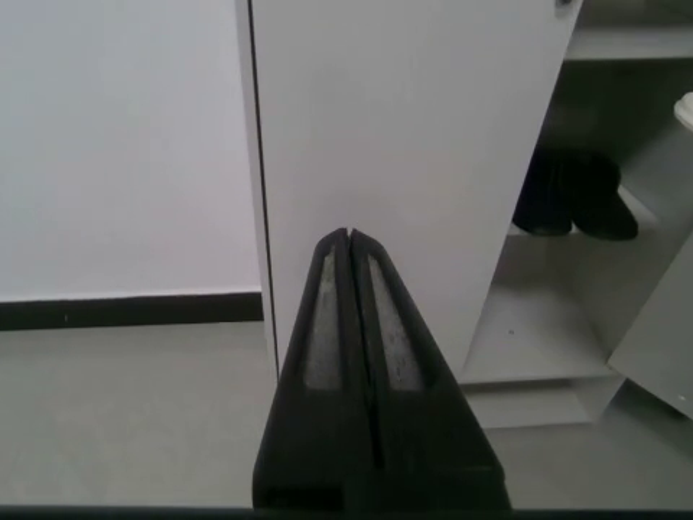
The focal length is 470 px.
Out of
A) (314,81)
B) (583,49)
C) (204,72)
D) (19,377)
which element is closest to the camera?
(314,81)

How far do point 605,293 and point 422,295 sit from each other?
35.8 centimetres

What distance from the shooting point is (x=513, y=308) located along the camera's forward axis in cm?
78.4

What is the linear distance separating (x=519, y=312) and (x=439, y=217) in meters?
0.380

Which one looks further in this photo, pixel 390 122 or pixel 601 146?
pixel 601 146

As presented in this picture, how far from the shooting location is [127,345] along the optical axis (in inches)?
32.91

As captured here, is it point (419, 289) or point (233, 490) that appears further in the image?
point (233, 490)

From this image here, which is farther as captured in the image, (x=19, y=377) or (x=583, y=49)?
(x=19, y=377)

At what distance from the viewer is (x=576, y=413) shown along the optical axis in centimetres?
79.3

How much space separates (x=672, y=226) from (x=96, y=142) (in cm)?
76.4

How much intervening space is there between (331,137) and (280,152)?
1.75 inches

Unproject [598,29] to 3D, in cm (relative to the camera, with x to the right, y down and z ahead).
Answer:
(26.7, -24.5, 52.7)

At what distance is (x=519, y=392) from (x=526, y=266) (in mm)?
216

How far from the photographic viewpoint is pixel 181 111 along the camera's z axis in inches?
25.30

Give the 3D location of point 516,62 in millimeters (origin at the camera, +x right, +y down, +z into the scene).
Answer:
(133, -156, 387)

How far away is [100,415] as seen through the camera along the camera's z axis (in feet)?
2.424

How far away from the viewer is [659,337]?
2.059ft

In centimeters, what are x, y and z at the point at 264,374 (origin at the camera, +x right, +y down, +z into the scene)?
(-14.3, 20.0, 81.1)

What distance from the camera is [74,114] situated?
626 millimetres

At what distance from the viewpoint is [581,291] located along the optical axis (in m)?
0.794

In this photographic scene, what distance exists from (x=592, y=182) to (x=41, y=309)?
2.974 feet

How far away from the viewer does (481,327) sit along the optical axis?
29.41 inches

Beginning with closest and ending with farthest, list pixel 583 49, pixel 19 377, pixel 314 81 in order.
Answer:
pixel 314 81, pixel 583 49, pixel 19 377
